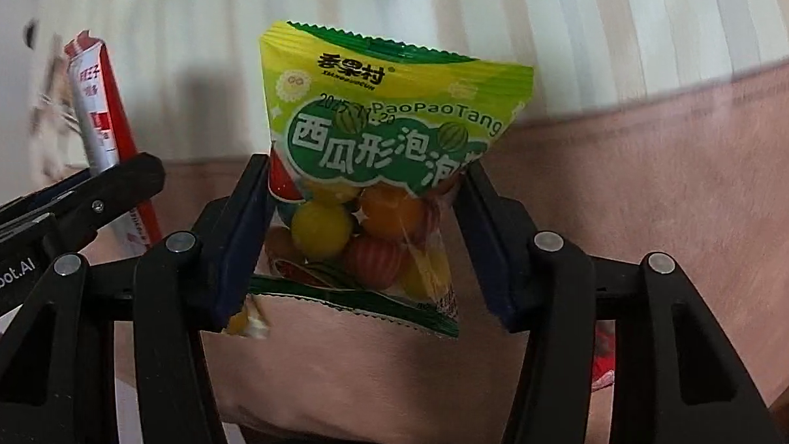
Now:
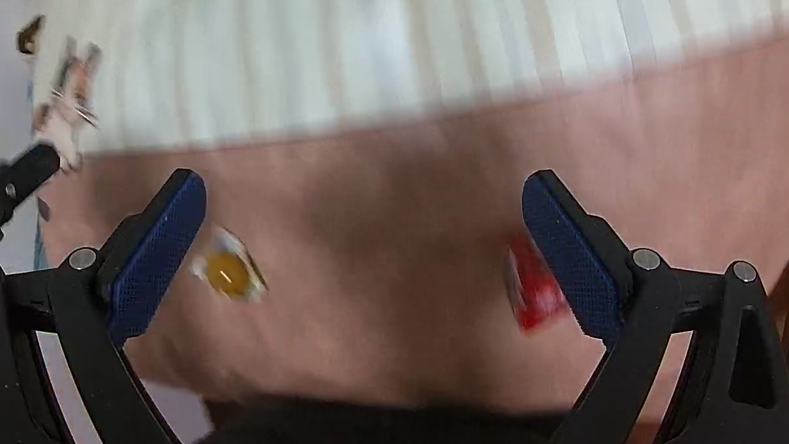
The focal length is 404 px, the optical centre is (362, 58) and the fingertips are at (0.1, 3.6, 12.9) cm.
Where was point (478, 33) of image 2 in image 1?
[530, 20]
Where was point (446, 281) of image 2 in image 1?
[473, 332]
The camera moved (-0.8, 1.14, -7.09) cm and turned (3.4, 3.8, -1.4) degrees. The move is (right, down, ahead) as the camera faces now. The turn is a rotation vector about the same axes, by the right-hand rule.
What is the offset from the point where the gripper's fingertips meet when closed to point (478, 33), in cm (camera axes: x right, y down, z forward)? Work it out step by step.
In image 1: (530, 20)
Lens distortion: too large to triangulate
Depth ≈ 25.3 cm
Right of the camera ≈ 7.5 cm
Down from the camera ≈ -1.6 cm
Offset = (right, down, depth) - fingertips = (7.5, -1.6, 25.3) - (0.1, 3.6, 12.9) = (7.4, -5.2, 12.4) cm
Would the fingertips close on that exact spot? no
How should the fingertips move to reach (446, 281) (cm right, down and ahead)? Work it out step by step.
In image 1: (473, 332)
Lens distortion: too large to triangulate
Depth ≈ 23.7 cm
Right of the camera ≈ 5.6 cm
Down from the camera ≈ 14.9 cm
Offset = (right, down, depth) - fingertips = (5.6, 14.9, 23.7) - (0.1, 3.6, 12.9) = (5.5, 11.3, 10.8) cm
Would the fingertips close on that exact spot? no
